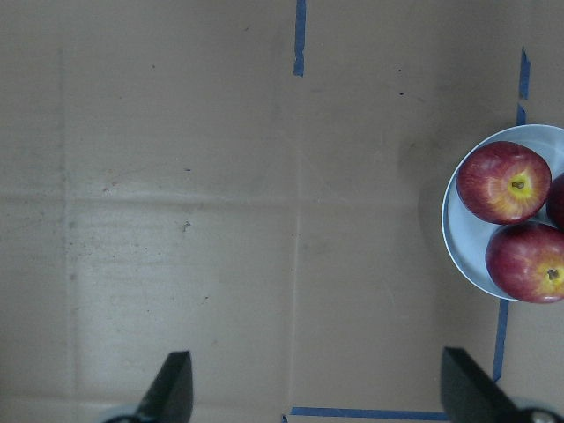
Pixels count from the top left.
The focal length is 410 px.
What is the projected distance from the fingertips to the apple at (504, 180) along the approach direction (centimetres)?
20.8cm.
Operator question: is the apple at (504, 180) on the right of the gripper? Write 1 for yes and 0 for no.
1
